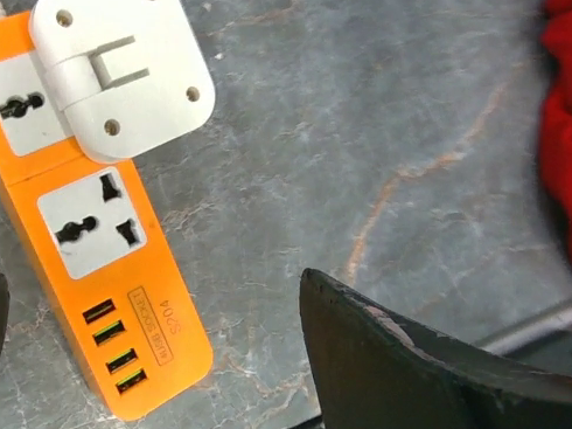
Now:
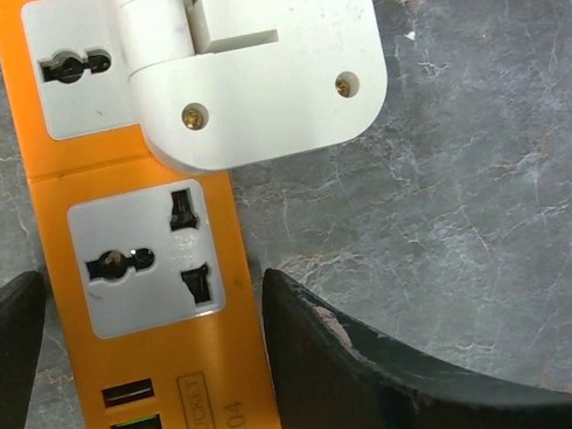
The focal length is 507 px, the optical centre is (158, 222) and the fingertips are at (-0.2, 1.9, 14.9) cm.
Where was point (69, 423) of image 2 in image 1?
[41, 358]
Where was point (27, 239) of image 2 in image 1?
out of view
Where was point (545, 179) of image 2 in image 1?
[311, 138]
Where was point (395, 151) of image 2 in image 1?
[222, 132]
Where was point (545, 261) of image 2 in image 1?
[320, 188]
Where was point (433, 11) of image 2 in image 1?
[229, 39]
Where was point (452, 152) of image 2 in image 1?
[255, 128]
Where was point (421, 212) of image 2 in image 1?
[244, 169]
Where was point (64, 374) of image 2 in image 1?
[33, 322]
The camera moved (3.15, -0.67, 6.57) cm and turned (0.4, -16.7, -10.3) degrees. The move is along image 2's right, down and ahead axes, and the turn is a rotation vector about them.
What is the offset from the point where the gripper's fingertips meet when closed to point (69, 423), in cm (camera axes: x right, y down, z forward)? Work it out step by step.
Same point in image 1: (41, 358)
Lens distortion: small
With the camera's turn undone = (41, 358) rotated by (-0.4, 16.7, 10.3) degrees = (168, 348)
Shift in x = 168 - 69 = 99 px
Pixels from centre = 168 - 158 = 10 px
Depth = (focal length * move right - pixels from centre * move ahead) / shift = (507 * 3.15 - 10 * 6.57) / 99 = (1597.05 - 65.7) / 99 = 1531.35 / 99 = 15.5 cm
Right of the camera = (x - centre x) * depth / focal length = (69 - 158) * 15.5 / 507 = -2.7 cm
Down from the camera = (y - centre y) * depth / focal length = (423 - 222) * 15.5 / 507 = 6.1 cm
From the fingertips = (right, down, depth) - fingertips = (-2.7, 6.1, 15.5) - (-0.2, 1.9, 14.9) = (-2.5, 4.2, 0.6) cm
Is that point where the fingertips would close? no
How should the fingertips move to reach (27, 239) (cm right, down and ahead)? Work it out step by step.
Same point in image 1: out of view, so can't triangulate
Estimated depth: about 15.2 cm
Right of the camera = (x - centre x) * depth / focal length = (27 - 158) * 15.2 / 507 = -3.9 cm
Down from the camera = (y - centre y) * depth / focal length = (239 - 222) * 15.2 / 507 = 0.5 cm
From the fingertips = (right, down, depth) - fingertips = (-3.9, 0.5, 15.2) - (-0.2, 1.9, 14.9) = (-3.7, -1.4, 0.3) cm
Is that point where the fingertips would close? maybe
